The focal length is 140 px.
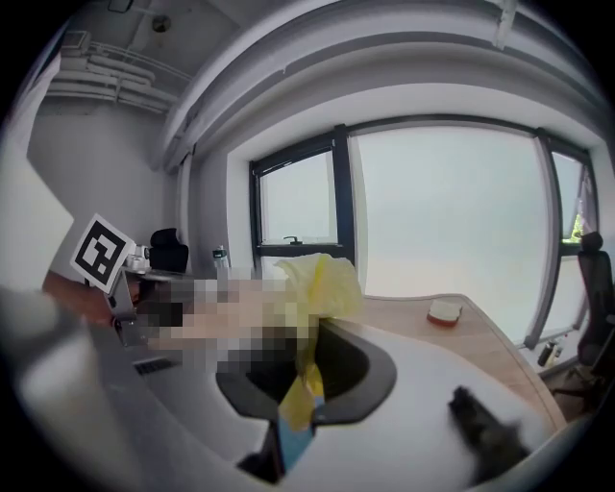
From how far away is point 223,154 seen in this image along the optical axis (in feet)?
3.68

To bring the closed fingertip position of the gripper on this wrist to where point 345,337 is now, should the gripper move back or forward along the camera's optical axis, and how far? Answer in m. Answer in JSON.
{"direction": "back", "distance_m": 0.039}

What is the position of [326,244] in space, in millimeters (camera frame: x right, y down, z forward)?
(119, -8, 1038)

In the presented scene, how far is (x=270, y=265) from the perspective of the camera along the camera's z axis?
53.11 inches

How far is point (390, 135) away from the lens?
795 millimetres

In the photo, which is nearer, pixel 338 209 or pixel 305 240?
pixel 338 209

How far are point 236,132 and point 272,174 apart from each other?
512mm

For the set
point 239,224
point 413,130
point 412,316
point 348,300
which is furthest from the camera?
point 239,224

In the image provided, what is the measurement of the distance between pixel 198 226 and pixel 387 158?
195.0 centimetres

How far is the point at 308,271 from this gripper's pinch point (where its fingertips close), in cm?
3.4

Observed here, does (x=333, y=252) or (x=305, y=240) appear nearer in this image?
(x=333, y=252)

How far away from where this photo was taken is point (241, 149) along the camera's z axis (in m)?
1.06

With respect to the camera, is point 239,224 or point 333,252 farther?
point 239,224

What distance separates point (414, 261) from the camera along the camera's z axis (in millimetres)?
816

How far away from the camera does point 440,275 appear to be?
73.4 centimetres

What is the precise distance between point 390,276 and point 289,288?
39.17 inches

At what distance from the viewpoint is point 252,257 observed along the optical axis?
1358 millimetres

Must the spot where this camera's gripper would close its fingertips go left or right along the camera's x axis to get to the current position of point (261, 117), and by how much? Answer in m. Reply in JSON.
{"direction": "left", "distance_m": 0.357}

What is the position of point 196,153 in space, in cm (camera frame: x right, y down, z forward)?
(-131.0, -107.2, 125.6)

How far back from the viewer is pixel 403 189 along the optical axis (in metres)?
0.81

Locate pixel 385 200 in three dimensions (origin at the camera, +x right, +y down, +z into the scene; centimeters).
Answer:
(50.5, -30.1, 87.6)

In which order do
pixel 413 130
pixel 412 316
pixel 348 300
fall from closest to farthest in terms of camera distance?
pixel 348 300 → pixel 412 316 → pixel 413 130

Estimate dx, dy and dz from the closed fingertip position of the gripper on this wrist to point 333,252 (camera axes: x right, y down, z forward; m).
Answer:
(0.176, -0.007, 0.894)

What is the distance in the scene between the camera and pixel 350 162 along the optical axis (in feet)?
2.88

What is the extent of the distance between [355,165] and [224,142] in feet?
4.05

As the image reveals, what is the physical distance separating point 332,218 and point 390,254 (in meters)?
0.48

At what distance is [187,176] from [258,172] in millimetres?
870
